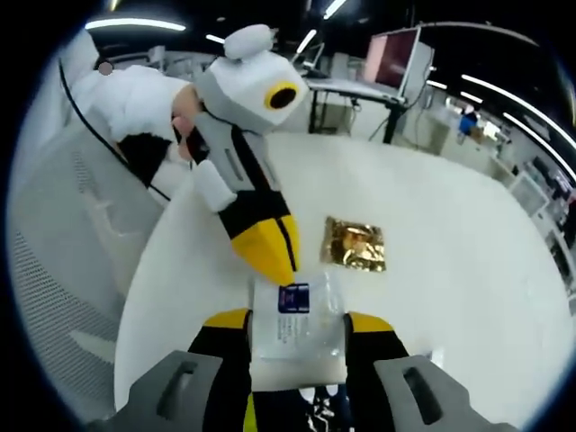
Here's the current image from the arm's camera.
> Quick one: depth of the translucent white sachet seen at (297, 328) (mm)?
Depth: 110 millimeters.
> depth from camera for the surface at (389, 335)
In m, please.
Approximately 0.074 meters.
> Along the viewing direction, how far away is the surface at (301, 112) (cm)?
Depth: 139.3 centimeters.
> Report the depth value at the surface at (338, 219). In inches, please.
8.4 inches from the camera.
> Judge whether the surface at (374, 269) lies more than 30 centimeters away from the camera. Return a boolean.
false
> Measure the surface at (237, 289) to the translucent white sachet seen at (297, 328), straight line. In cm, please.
Around 6.2 centimeters, point to point.
